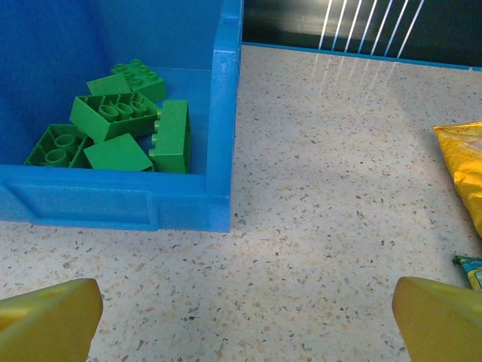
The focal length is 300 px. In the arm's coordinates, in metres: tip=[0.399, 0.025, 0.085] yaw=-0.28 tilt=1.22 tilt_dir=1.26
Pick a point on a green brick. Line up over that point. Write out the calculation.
Green brick: pixel (119, 154)
Going straight down, the gripper lands at: (236, 356)
Error right in the picture ≈ -0.078 m
Error up in the picture ≈ 0.105 m
Picture right, in the arm's axes = (cos(yaw), sin(yaw)) = (cos(-0.28), sin(-0.28)) = (0.961, -0.276)
Picture up, in the arm's axes = (-sin(yaw), cos(yaw)) = (0.276, 0.961)
Move = error right × picture right + error up × picture up = -0.078 × (0.961, -0.276) + 0.105 × (0.276, 0.961) = (-0.046, 0.122) m
New position = tip + move = (0.399, 0.025) + (-0.046, 0.122) = (0.353, 0.147) m
Length of the move = √((-0.046)² + 0.122²) = 0.130 m
Lined up before the move (within 0.02 m)? 0.130 ≥ 0.02, so no
